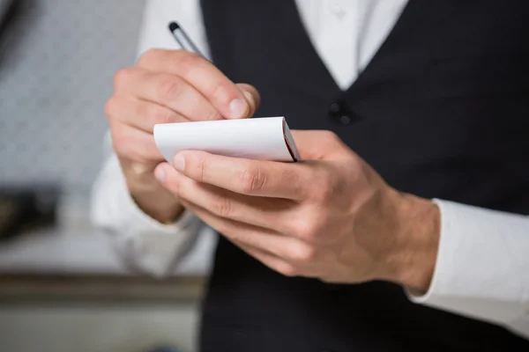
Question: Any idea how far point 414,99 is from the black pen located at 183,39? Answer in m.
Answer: 0.185m

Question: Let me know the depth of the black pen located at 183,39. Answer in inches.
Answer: 23.8in

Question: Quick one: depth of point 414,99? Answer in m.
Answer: 0.613m

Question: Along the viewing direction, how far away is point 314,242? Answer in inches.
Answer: 19.5in

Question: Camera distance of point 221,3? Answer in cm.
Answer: 64.0cm

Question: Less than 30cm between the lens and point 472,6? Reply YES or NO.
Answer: NO

